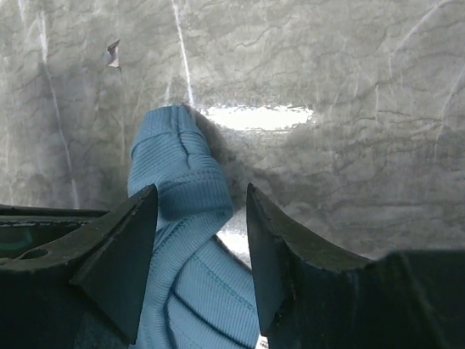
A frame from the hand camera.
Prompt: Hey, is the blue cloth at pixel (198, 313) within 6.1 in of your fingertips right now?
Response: Yes

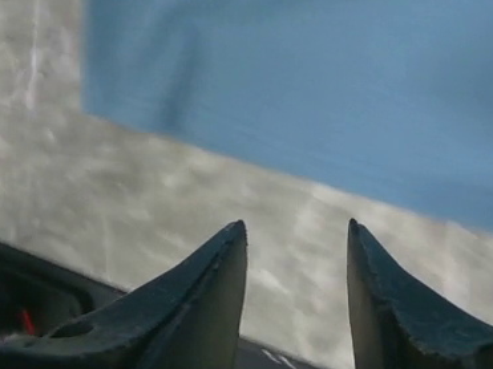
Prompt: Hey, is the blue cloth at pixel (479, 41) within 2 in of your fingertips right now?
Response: No

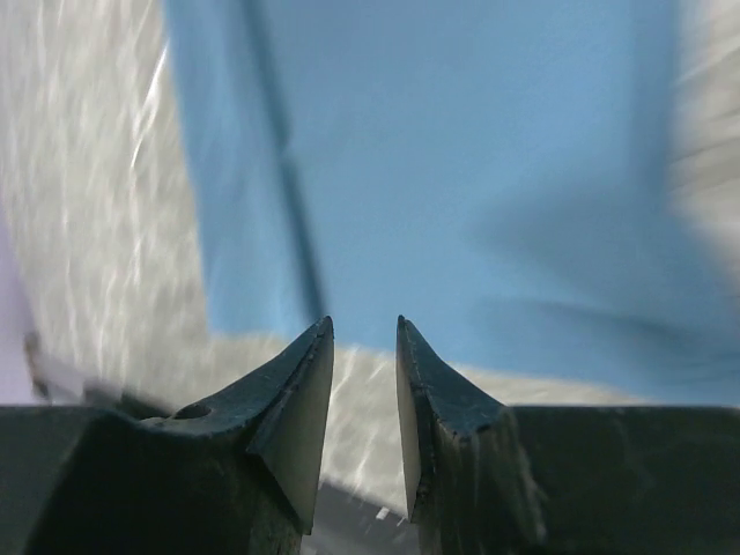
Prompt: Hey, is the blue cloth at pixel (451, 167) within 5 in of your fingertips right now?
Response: Yes

